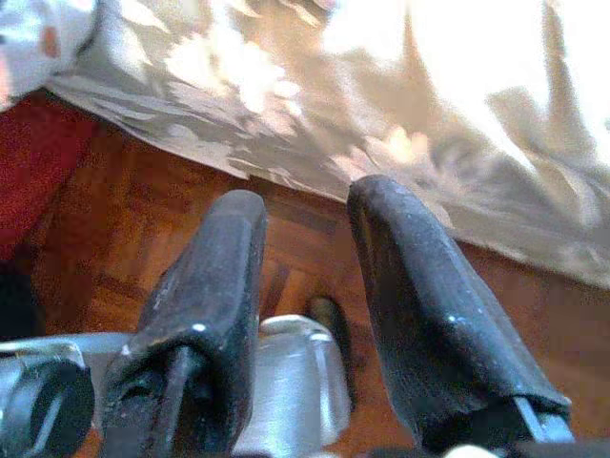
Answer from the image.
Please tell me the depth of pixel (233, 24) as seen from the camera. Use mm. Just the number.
266
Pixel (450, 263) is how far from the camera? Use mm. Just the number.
62
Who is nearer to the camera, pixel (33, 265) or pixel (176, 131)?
pixel (176, 131)
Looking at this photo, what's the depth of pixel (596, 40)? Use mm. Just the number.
234
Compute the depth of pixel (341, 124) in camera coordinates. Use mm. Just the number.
297
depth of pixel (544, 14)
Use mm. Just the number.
234
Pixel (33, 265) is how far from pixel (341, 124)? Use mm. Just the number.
797
